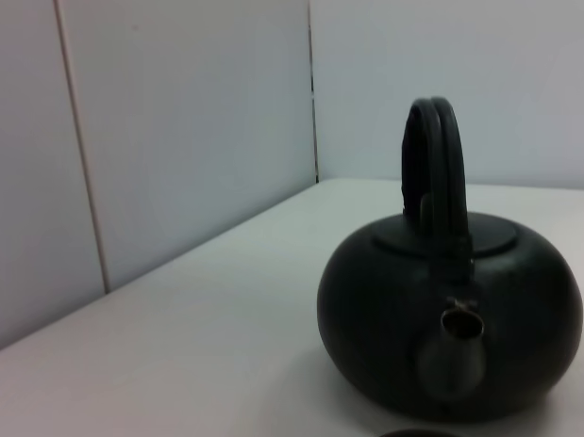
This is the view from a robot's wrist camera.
delta depth the point at [161, 202] vs the teapot at pixel [450, 337]?
(A) 46.7 inches (B) 24.2 inches (C) 12.6 inches (D) 6.5 inches
Answer: (C) 12.6 inches
the point at [505, 262] vs the point at [194, 261], which is further away
(A) the point at [194, 261] (B) the point at [505, 262]
Answer: (A) the point at [194, 261]
Tell me the distance between the point at [342, 374] and the point at [161, 202].
(A) 11.1 inches (B) 35.5 inches (C) 19.9 inches
Answer: (A) 11.1 inches
What's the z-distance of the point at [342, 331] from the camera?
(A) 1.8 inches (B) 6.1 inches (C) 3.3 inches (D) 11.3 inches
Answer: (D) 11.3 inches
In terms of distance to the camera, which is greater: the point at [299, 395] or the point at [497, 126]?
(A) the point at [497, 126] (B) the point at [299, 395]
Answer: (A) the point at [497, 126]
I'd like the distance from the camera to the point at [342, 374].
(A) 12.0 inches (B) 27.8 inches (C) 18.3 inches (D) 42.3 inches
Answer: (A) 12.0 inches
